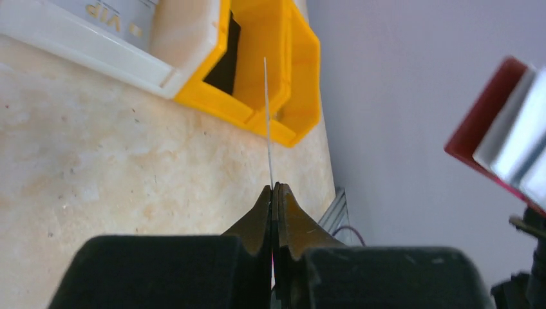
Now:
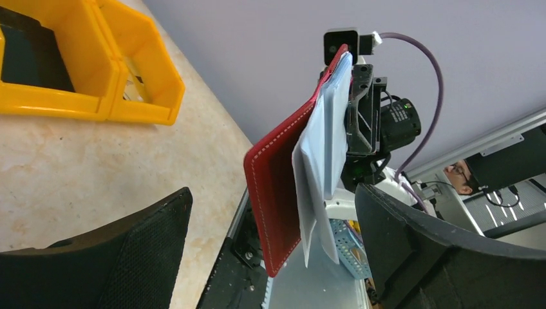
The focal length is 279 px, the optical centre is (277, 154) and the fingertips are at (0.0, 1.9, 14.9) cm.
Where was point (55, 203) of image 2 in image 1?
[178, 197]
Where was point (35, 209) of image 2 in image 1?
[164, 198]
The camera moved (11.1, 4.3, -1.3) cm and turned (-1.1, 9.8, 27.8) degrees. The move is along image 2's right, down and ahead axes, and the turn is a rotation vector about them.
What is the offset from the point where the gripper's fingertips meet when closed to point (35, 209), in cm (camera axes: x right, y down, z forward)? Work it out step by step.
Match in image 1: (164, 198)
Lens distortion: small
With the camera's turn undone = (164, 198) rotated by (1.1, -9.8, -27.8) degrees = (143, 259)
Disparity in x = 143 - 35 = 108 px
Pixels from centre = 143 - 277 = -134 px
Depth = (focal length * move right - pixels from centre * move ahead) / disparity = (279 * 11.1 - (-134) * (-1.3)) / 108 = (3096.9 - 174.2) / 108 = 2922.7 / 108 = 27.1 cm
Right of the camera ~ -23.9 cm
Down from the camera ~ 5.4 cm
From the fingertips = (right, down, depth) - fingertips = (-23.9, 5.4, 27.1) - (0.0, 1.9, 14.9) = (-23.9, 3.5, 12.2) cm
Between the fingers? no
